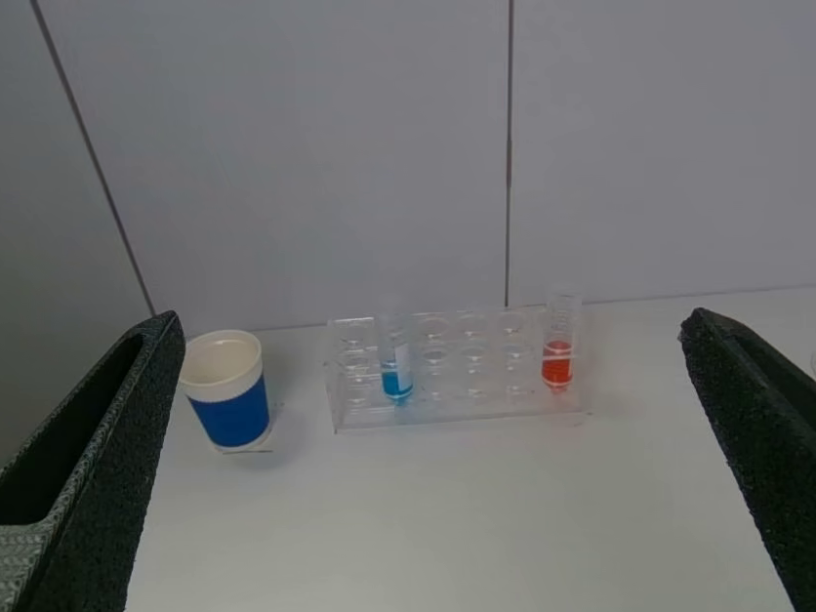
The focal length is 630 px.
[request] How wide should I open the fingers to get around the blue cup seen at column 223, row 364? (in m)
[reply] Around 0.065 meters across.
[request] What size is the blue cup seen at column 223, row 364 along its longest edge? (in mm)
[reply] Around 109 millimeters, longest side.
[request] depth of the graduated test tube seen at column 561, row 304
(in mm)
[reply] Close to 685 millimeters.
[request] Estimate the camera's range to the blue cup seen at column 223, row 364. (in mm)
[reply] That's 562 millimeters.
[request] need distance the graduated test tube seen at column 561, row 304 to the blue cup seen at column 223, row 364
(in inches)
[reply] Straight line: 14.3 inches.
